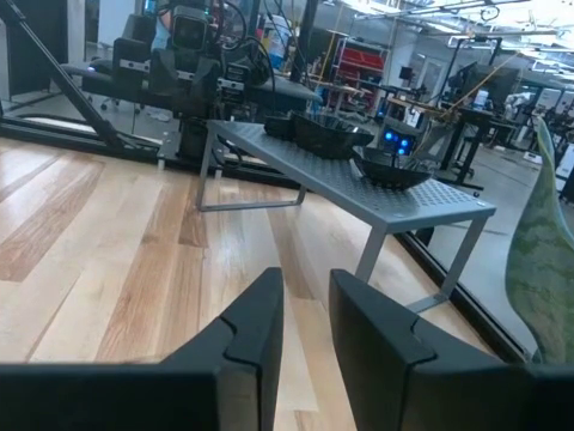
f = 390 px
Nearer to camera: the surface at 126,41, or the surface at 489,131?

the surface at 126,41

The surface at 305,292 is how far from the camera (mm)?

~449 mm

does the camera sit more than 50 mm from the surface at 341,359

yes

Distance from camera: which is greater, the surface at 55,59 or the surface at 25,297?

the surface at 55,59

